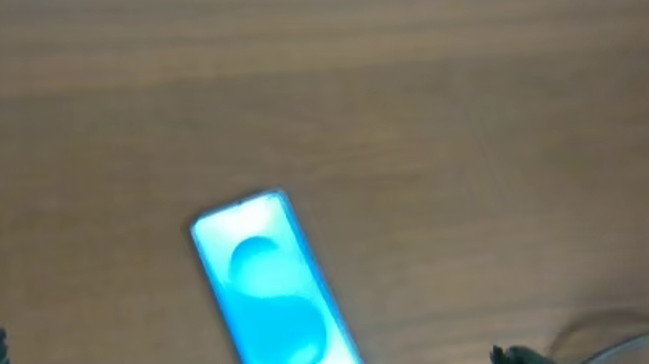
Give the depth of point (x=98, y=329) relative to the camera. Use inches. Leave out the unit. 13.4
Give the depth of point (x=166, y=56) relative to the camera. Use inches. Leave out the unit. 17.1
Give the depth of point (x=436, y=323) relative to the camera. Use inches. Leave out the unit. 15.7
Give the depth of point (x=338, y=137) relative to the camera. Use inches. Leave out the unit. 17.4
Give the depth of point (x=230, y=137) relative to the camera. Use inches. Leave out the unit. 16.5
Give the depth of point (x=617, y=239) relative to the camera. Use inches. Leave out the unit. 18.3
